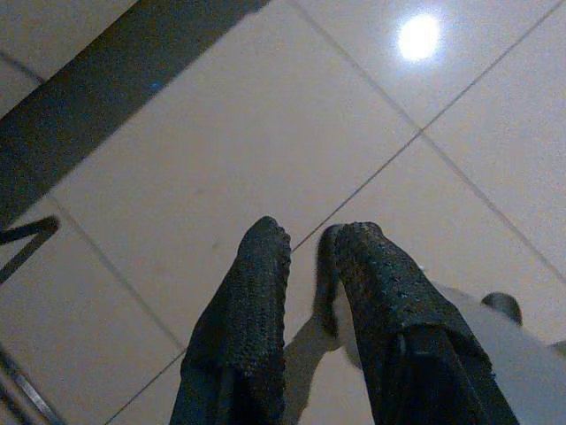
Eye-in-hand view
Prompt: Given the spot at pixel x=373, y=256 and the spot at pixel x=9, y=289, return the one closer to the camera.
Response: spot at pixel x=373, y=256

Prompt: Give the depth of the spot at pixel x=302, y=377 relative to the camera. Give it in centimeters. Round it. Digits only.
Response: 64

Prompt: What is the distance between the spot at pixel x=9, y=289 and the spot at pixel x=302, y=377, measured point to point? Give it in centimeters. Round it. Digits only.
Response: 59

Prompt: What's the depth of the spot at pixel x=340, y=146 in this frame? Give it in centimeters. Round it. Digits only.
Response: 66

